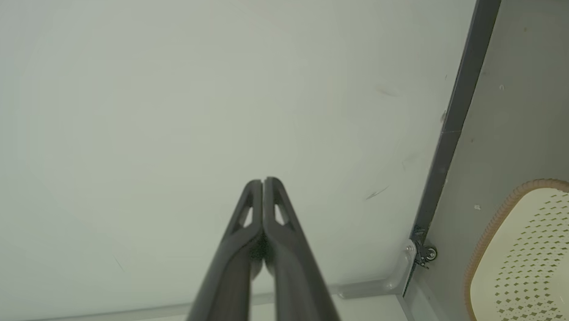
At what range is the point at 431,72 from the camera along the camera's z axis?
591mm

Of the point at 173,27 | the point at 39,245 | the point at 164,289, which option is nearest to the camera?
the point at 173,27

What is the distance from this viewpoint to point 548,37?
479mm

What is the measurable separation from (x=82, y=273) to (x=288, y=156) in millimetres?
613

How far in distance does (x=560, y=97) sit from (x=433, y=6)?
22.8 cm

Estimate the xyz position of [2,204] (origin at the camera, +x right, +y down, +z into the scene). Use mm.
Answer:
(-592, 92, 556)

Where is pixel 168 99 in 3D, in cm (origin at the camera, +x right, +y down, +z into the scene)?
(-20.4, -10.8, 52.0)

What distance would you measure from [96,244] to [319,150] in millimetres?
564

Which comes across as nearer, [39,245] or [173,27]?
[173,27]

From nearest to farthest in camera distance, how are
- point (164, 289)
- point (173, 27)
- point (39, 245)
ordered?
point (173, 27) < point (39, 245) < point (164, 289)

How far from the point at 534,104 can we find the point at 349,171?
32.2cm

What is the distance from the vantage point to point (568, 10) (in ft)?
1.462

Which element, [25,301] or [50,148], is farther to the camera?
[25,301]

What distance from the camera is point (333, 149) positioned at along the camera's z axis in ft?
2.119

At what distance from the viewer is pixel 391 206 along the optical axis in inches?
30.51

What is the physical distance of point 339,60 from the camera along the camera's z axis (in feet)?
1.780

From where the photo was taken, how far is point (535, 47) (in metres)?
0.500

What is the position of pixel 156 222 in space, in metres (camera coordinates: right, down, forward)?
(-0.295, 0.143, 0.665)

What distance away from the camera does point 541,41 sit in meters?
0.491

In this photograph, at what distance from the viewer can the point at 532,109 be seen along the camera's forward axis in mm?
519

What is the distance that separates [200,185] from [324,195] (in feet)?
0.938

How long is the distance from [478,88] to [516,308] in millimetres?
388

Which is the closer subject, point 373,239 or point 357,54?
point 357,54
